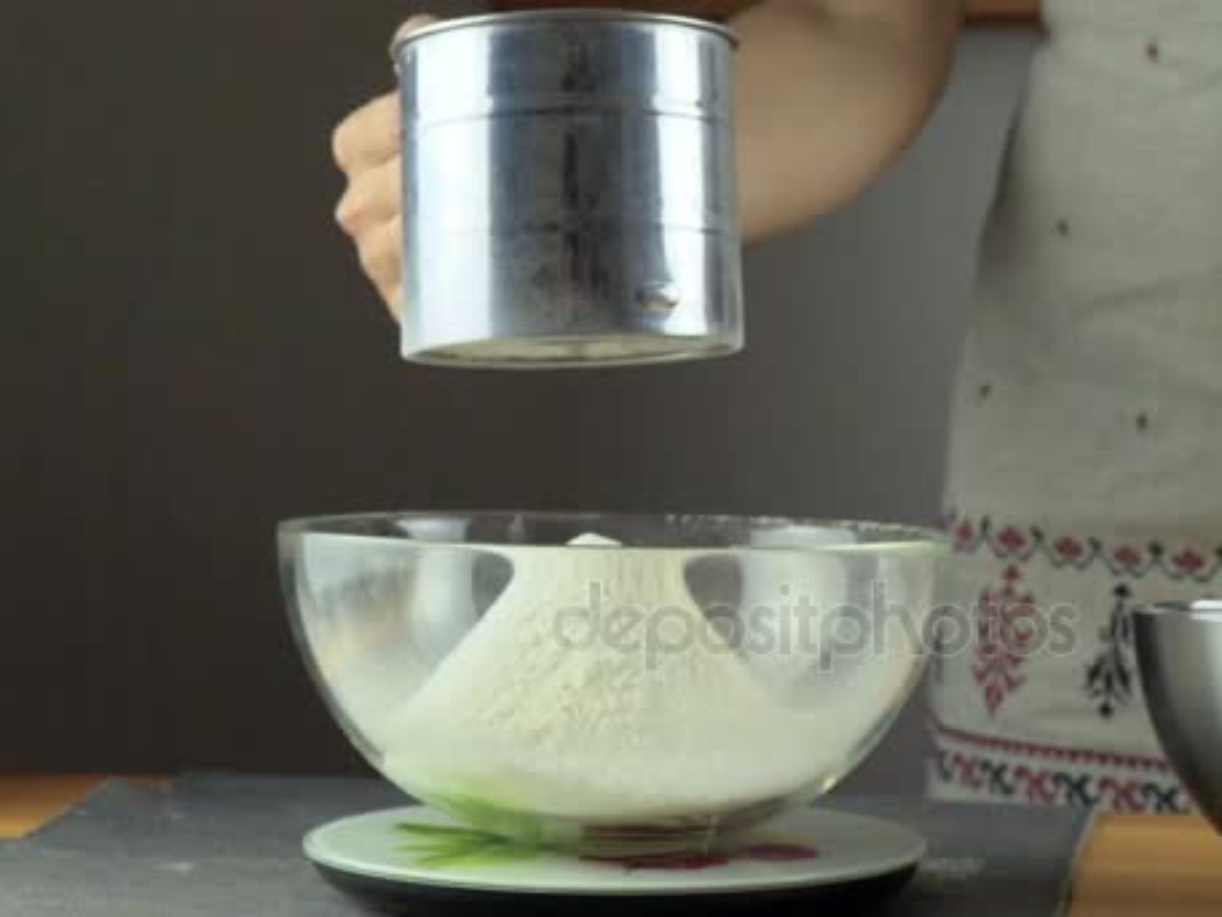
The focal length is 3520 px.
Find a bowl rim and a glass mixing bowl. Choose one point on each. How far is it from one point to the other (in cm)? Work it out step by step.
Bowl rim: pixel (588, 521), depth ~ 124.8 cm
Glass mixing bowl: pixel (612, 663), depth ~ 107.6 cm
Offset across the image ~ 4.4 cm
Depth offset = 124.8 - 107.6 = 17.2 cm
Total distance = sqrt(offset across the image**2 + depth offset**2) = sqrt(4.4**2 + 17.2**2) = 17.8 cm
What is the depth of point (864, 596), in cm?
111.8
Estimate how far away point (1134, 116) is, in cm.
166.4
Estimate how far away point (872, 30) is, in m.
1.703
